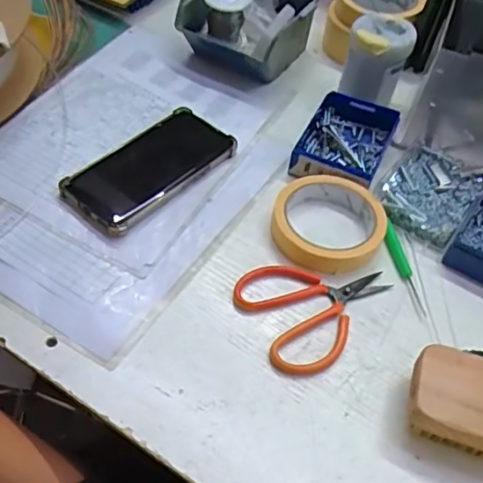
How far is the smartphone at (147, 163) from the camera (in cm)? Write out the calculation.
Opposite edges: (82, 215), (210, 123)
Real size across the view: about 14.8 cm
Apparent size = sqrt((210 - 82)^2 + (215 - 123)^2) = 158 px
Focal length: about 540 px
Depth = focal length * real size / apparent size = 540 * 14.8 / 158 = 50.6 cm
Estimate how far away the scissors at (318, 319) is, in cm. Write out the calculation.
Opposite edges: (234, 287), (392, 287)
Real size across the view: about 12.7 cm
Apparent size = 392 - 234 = 158 px
Depth = focal length * real size / apparent size = 540 * 12.7 / 158 = 43.4 cm
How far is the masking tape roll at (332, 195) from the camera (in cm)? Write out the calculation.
Opposite edges: (269, 225), (387, 225)
Real size across the view: about 10.2 cm
Apparent size = 387 - 269 = 118 px
Depth = focal length * real size / apparent size = 540 * 10.2 / 118 = 46.7 cm
